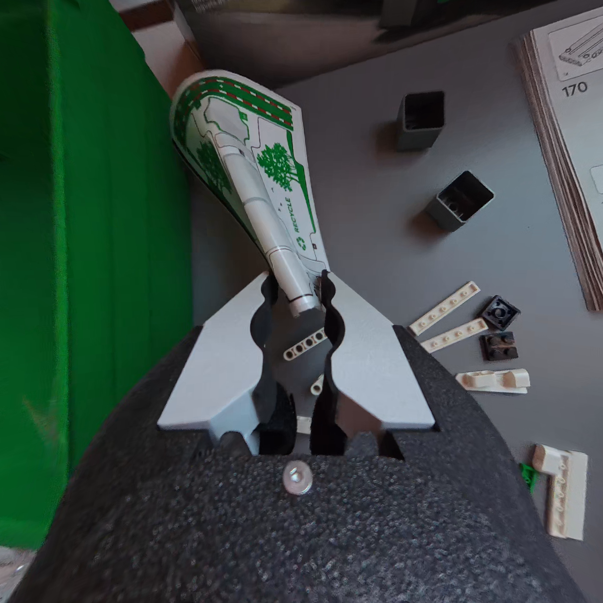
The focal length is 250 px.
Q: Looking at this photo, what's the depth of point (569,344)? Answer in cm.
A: 15.1
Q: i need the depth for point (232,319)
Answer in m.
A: 0.098
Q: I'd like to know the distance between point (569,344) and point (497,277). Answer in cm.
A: 5.6
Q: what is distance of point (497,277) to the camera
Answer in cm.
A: 15.9
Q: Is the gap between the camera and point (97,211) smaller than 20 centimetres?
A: yes
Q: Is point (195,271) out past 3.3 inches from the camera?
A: yes
